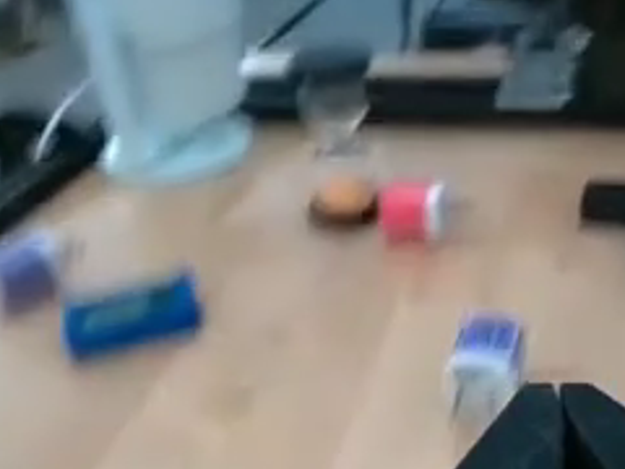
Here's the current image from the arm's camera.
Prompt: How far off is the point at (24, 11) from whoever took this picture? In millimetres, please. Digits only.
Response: 3915

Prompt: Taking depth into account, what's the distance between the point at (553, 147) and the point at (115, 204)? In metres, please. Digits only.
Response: 0.290

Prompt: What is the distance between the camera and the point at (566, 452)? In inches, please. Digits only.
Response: 3.2

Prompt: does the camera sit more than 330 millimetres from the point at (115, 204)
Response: yes

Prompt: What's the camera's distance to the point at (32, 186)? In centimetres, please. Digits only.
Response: 57.7

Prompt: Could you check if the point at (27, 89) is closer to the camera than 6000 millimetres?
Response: yes

